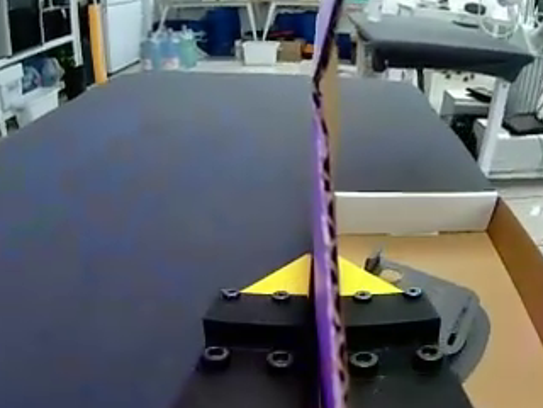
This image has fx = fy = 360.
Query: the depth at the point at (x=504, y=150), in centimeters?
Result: It's about 148.5cm away.
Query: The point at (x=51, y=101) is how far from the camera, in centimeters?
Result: Its depth is about 258.4cm.
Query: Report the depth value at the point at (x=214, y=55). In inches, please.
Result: It's about 169.2in away.
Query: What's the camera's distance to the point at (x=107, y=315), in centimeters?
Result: 22.2cm.
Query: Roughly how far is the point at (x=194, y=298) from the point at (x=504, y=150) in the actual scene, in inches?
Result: It's about 68.9in.
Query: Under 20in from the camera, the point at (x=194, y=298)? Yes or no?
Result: Yes
